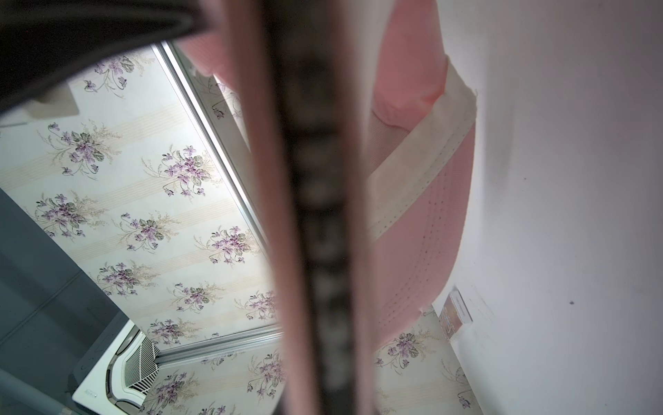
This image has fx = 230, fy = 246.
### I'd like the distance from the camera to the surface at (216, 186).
56.3 cm

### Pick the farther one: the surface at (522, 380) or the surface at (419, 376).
the surface at (419, 376)

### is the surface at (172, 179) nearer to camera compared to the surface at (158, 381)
yes

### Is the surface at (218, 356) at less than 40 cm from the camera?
no

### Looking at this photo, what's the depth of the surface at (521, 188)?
18.1 cm

